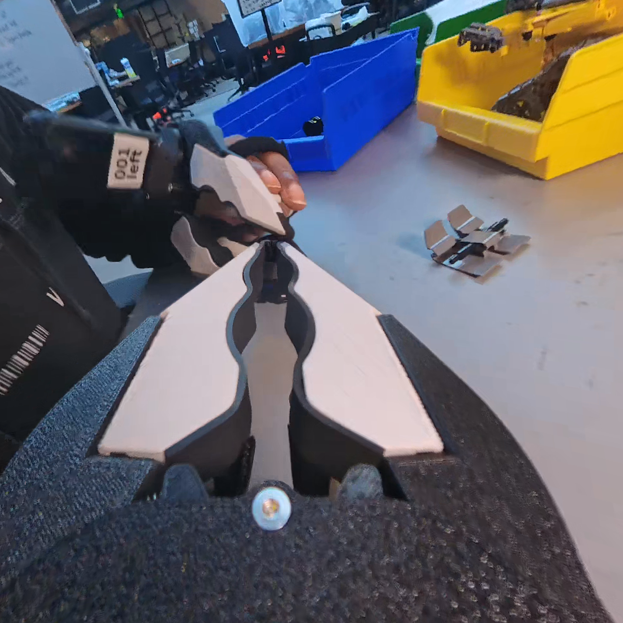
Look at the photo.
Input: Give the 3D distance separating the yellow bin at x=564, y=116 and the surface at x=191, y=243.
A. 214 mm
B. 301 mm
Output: B.
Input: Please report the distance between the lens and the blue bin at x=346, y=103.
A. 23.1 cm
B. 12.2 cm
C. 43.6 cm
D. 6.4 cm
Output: C.
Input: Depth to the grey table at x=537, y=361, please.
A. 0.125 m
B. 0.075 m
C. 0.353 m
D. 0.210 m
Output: D.
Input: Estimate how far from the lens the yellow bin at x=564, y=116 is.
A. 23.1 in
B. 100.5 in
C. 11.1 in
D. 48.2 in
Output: C.
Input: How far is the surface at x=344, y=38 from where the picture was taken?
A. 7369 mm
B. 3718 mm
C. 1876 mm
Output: C.
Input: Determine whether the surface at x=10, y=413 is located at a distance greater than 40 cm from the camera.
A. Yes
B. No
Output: B.
